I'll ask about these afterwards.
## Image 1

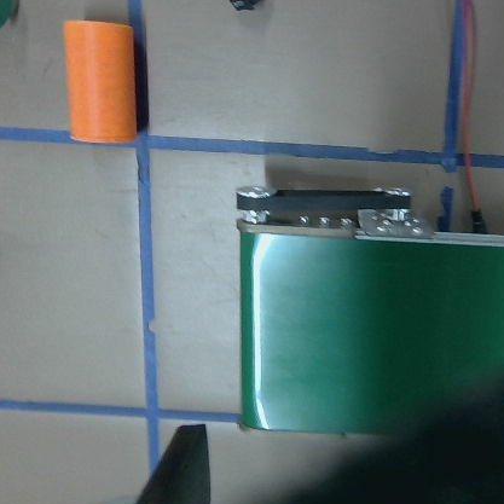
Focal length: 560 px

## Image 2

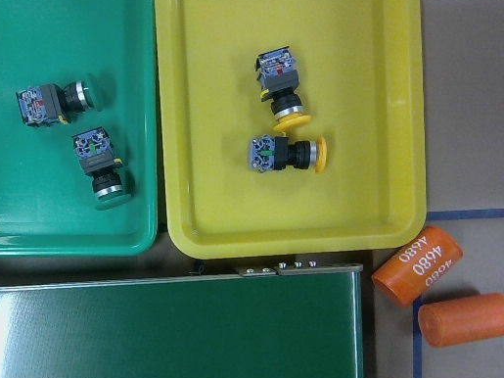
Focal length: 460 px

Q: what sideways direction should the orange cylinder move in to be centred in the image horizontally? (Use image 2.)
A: left
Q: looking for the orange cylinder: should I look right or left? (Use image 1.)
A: left
